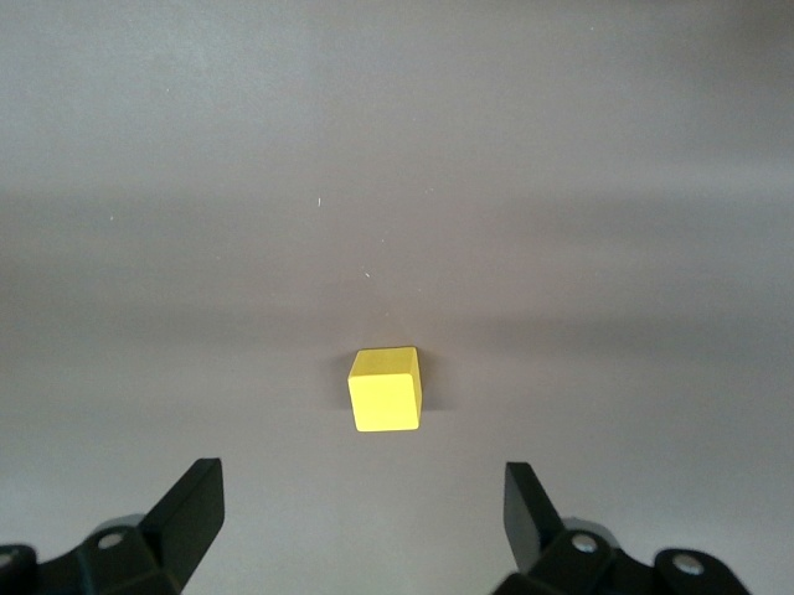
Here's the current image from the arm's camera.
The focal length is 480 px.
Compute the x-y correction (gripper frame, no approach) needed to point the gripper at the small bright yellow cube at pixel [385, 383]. Right: 0.2 cm / down: 2.5 cm.
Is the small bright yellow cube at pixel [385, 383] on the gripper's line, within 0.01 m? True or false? False.
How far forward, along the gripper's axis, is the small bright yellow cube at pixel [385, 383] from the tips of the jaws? Roughly 19.3 cm.
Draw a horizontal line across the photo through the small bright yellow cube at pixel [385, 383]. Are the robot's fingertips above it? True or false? False.
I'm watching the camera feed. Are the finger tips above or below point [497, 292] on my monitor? Below.
